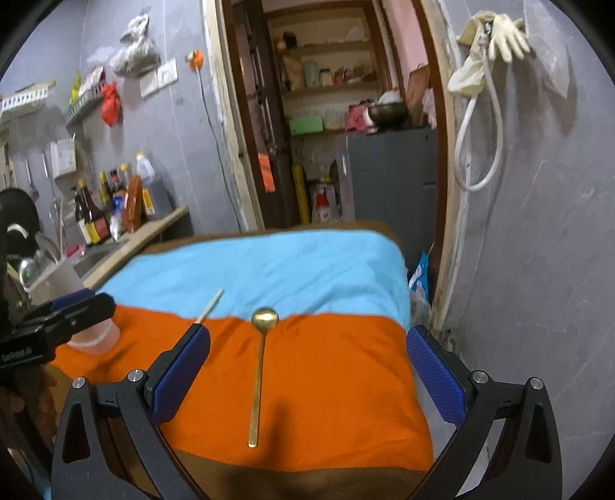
> What depth would a depth sensor at the camera report for the surface at 402,110?
about 37.2 inches
> Checking: how far is the surface at 226,445 from my camera right now?
about 4.9 inches
> Of the surface at 420,256 and the surface at 355,88, which lies nearer to the camera?
the surface at 420,256
> Can you tell how far the surface at 108,190 is from the camera?
about 27.5 inches
> Distance of the surface at 402,110 relative to the surface at 108,190?
about 55.1 inches
> Not the pixel distance, the real one: how far is the surface at 355,88 from the surface at 226,445?
about 84.0 inches
